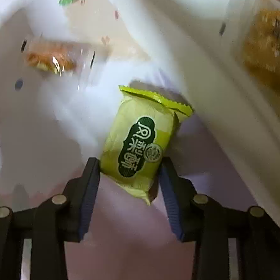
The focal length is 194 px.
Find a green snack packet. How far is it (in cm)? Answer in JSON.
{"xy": [143, 141], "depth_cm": 10.9}
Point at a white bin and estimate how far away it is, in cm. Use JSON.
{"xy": [207, 72], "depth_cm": 6.5}
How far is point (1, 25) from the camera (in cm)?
19.0
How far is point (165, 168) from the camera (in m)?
0.10
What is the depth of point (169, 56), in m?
0.10
